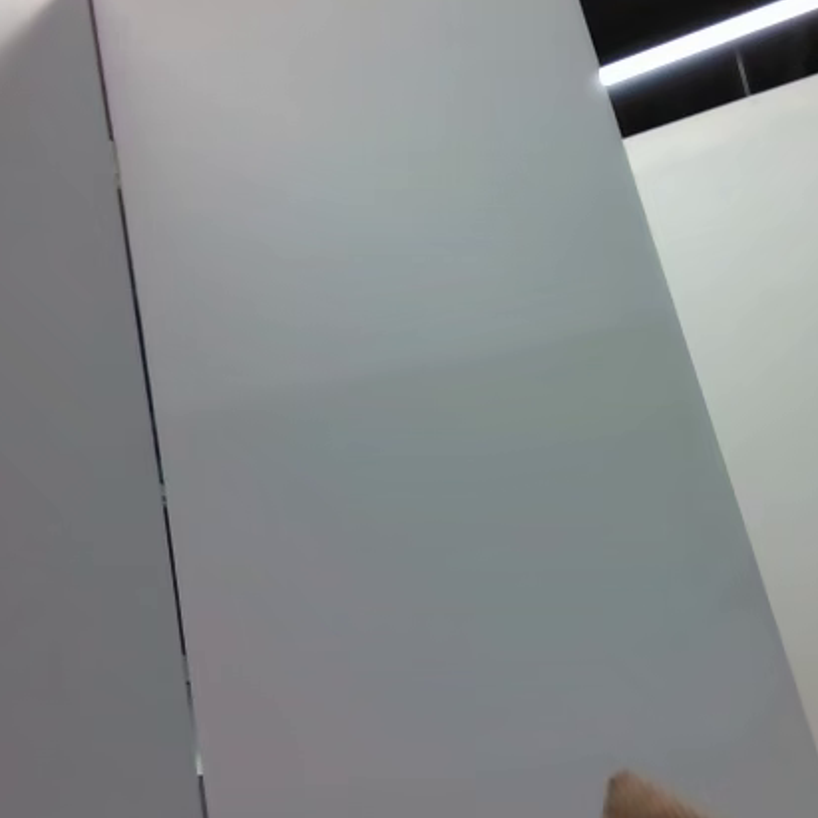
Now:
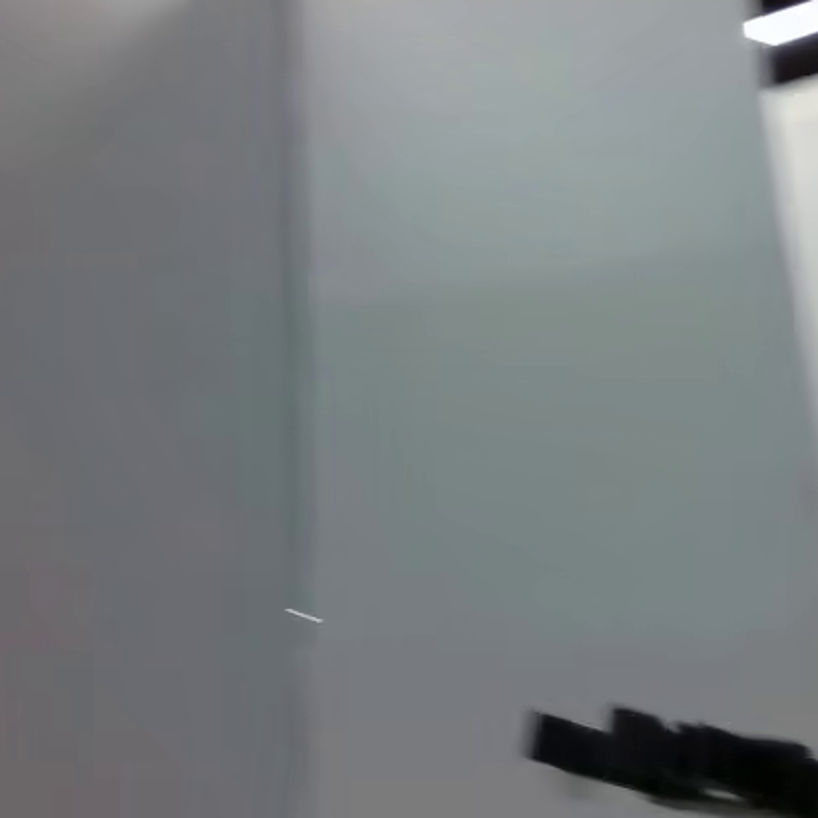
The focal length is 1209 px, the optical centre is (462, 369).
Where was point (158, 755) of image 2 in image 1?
out of view
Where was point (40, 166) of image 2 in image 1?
out of view
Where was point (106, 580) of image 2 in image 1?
out of view
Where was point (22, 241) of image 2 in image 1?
out of view
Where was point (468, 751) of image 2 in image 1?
out of view
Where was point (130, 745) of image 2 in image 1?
out of view
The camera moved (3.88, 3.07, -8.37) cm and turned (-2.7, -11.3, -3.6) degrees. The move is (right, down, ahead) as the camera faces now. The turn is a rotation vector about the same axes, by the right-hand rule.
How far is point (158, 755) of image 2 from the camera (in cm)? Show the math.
In image 1: out of view, so can't triangulate
Estimated depth ≈ 75.6 cm
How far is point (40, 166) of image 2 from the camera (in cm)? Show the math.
In image 1: out of view, so can't triangulate
Estimated depth ≈ 75.0 cm
